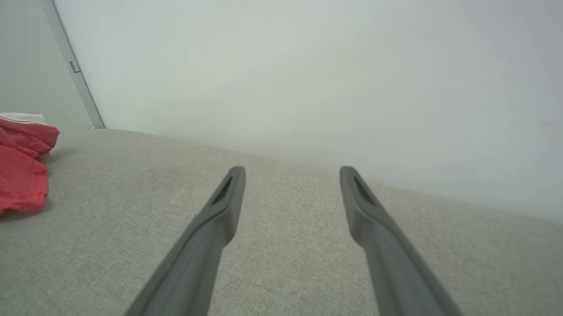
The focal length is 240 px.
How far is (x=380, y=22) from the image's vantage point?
15.07 inches

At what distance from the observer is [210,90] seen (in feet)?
1.938

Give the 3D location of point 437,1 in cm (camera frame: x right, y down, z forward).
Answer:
(23.5, -23.7, 34.0)

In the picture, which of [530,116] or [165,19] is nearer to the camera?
[530,116]

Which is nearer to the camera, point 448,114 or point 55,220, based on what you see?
point 55,220

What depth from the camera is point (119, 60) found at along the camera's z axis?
2.226ft

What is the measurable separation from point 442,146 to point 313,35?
0.317m

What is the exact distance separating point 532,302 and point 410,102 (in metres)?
0.331

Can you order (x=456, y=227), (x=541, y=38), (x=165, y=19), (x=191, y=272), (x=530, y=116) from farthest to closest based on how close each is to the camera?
(x=165, y=19)
(x=530, y=116)
(x=541, y=38)
(x=456, y=227)
(x=191, y=272)

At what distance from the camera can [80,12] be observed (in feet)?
2.159

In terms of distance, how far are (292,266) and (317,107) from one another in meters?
0.358

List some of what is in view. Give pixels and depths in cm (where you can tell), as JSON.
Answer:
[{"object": "pale wall", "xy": [319, 61], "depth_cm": 45.2}, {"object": "metal post", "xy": [72, 66], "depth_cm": 75.6}, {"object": "garment", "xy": [9, 177]}]

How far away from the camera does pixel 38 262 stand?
0.217m

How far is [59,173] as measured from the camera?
1.180ft

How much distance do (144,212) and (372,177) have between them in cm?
43.2

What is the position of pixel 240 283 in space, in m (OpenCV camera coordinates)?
(-0.034, 0.105, 0.195)

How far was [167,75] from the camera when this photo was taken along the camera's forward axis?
0.626 m

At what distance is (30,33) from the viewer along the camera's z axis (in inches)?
25.54
